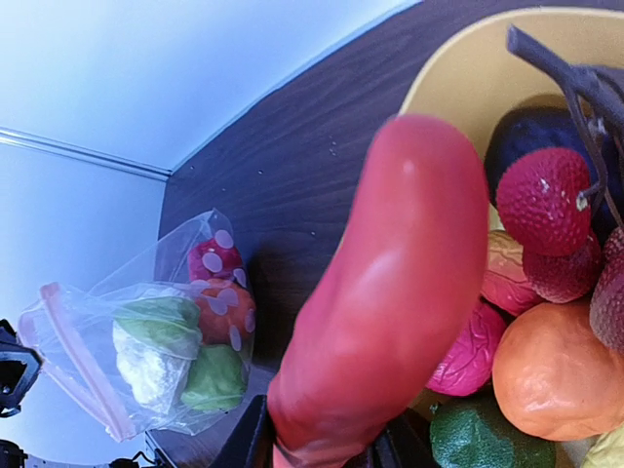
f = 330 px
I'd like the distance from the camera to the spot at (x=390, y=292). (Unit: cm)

It's about 4 centimeters away.

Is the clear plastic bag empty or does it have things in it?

It has things in it

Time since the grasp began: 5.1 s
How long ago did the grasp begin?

5.1 s

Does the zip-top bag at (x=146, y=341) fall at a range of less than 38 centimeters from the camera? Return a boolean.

True

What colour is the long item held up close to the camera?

The long item is red.

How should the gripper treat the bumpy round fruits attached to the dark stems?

Grip gently, without pulling the stems

